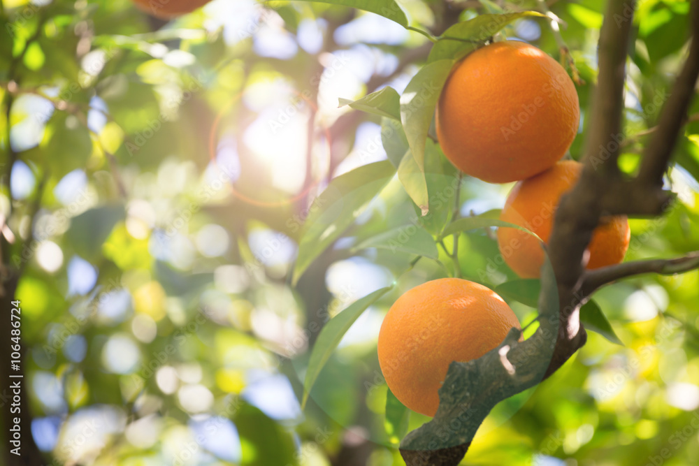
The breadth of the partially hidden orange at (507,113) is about 0.073 m.
